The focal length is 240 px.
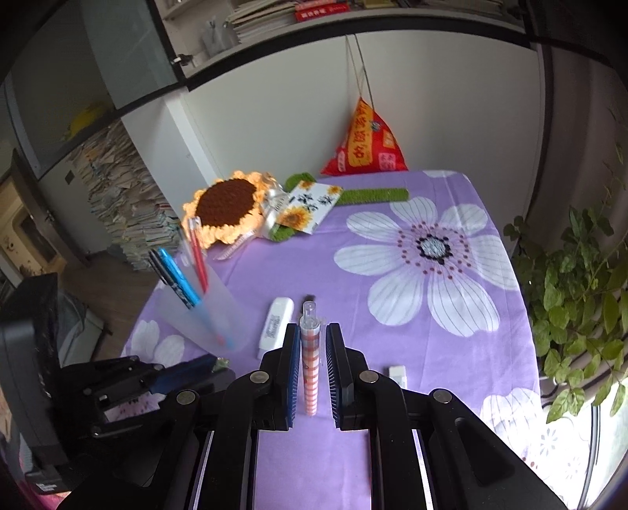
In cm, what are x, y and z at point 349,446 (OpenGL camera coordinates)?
(3.3, -15.7, -16.9)

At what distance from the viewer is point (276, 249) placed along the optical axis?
0.37 meters

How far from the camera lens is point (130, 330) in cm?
109.8

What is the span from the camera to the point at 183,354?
27.8 centimetres

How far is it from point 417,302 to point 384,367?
83 millimetres

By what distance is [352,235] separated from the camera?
0.34m

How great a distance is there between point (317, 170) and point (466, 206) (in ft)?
1.54

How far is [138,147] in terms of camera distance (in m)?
0.60

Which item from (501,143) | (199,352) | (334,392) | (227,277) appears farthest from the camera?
(501,143)

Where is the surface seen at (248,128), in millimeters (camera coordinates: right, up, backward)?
(-184, 405, -599)

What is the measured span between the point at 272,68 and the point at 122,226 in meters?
1.27

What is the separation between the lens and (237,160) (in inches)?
27.17

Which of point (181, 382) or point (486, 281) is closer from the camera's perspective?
point (181, 382)

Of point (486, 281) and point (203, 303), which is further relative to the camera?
point (486, 281)

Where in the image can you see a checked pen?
(310, 365)

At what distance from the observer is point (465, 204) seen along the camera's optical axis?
0.32 m

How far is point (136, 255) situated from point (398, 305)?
1.66 m

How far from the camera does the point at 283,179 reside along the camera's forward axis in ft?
2.37
